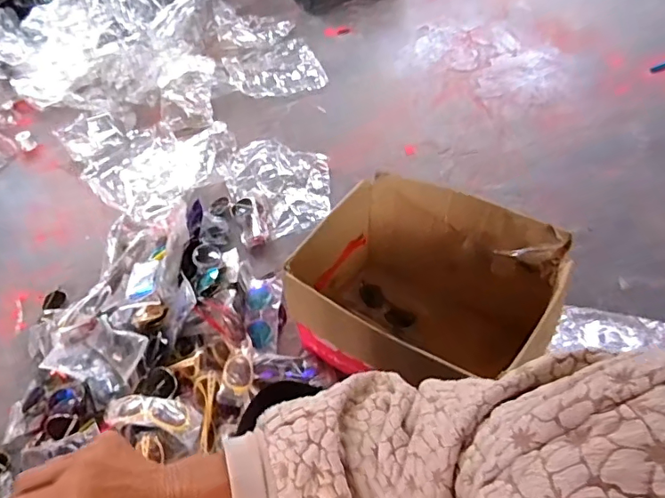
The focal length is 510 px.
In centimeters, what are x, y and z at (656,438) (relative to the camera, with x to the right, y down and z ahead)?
(10.4, 6.1, 17.1)

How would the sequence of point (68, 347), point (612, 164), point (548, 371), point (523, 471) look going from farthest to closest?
point (612, 164) > point (68, 347) > point (548, 371) > point (523, 471)

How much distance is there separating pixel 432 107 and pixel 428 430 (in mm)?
1255

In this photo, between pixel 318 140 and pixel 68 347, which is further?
pixel 318 140

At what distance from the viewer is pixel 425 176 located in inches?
54.30

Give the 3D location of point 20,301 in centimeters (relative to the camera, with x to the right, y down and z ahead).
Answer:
(-73.3, 12.2, 114.3)

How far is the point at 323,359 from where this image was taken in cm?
99.4

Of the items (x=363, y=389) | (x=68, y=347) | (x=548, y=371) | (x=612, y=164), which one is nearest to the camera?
(x=548, y=371)

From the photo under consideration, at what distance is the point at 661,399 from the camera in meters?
0.18

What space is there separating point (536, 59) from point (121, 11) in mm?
1364

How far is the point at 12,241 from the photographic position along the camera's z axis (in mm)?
1292

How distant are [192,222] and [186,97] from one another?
52.7 cm

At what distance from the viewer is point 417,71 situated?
64.13 inches

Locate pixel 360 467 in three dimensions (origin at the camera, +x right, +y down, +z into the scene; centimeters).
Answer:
(1.8, 15.3, 35.9)

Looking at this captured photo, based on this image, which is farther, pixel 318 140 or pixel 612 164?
pixel 318 140

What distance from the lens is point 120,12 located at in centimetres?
163.1

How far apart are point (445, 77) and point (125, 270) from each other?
3.845 ft

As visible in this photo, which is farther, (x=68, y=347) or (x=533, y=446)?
(x=68, y=347)

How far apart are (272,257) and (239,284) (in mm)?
148

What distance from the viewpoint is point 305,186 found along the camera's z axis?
1.33 meters

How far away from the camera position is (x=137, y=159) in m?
1.41

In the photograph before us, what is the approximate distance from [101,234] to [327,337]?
2.389ft

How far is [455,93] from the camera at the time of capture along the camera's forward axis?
1.64 meters
